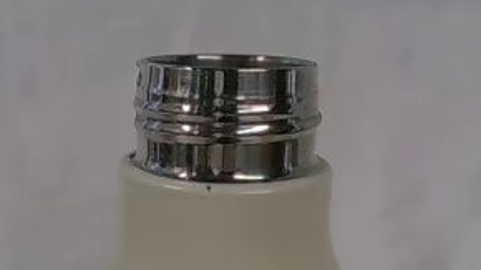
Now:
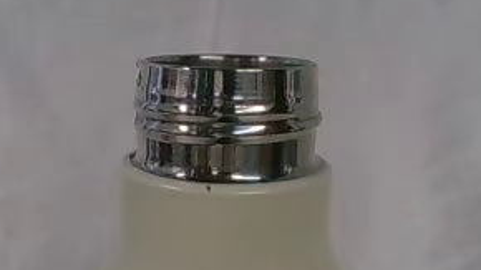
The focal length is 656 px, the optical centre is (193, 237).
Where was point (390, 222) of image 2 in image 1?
out of view
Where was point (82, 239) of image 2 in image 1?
out of view
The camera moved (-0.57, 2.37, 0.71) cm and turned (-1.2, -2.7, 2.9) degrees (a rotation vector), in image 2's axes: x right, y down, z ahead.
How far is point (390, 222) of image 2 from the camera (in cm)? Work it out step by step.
In image 1: out of view, so can't triangulate
Estimated depth ≈ 52.8 cm
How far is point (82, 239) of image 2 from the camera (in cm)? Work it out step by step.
In image 1: out of view, so can't triangulate
Estimated depth ≈ 59.3 cm
